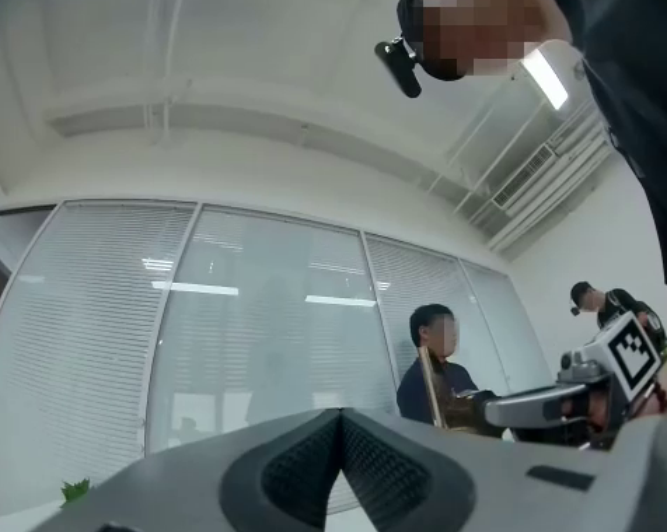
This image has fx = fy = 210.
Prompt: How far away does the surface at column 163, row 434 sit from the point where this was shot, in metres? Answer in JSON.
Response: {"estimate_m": 0.480}

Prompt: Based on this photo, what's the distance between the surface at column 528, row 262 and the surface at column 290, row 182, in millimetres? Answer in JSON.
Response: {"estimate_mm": 2952}

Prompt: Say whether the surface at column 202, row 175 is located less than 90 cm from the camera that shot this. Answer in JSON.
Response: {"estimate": false}

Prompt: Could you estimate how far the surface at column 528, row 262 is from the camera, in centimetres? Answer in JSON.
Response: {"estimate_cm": 217.2}

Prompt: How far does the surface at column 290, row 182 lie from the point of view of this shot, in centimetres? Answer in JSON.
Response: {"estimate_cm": 173.5}

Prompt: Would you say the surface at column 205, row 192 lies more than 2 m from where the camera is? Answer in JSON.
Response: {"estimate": false}

